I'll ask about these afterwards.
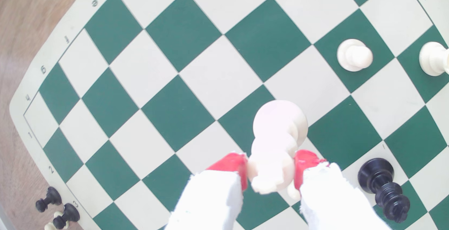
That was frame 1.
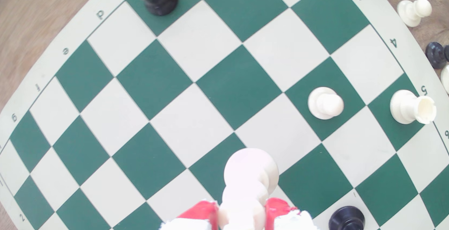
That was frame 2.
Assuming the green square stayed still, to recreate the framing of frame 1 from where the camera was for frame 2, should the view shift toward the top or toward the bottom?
Toward the bottom.
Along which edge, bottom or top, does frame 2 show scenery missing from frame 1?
Top.
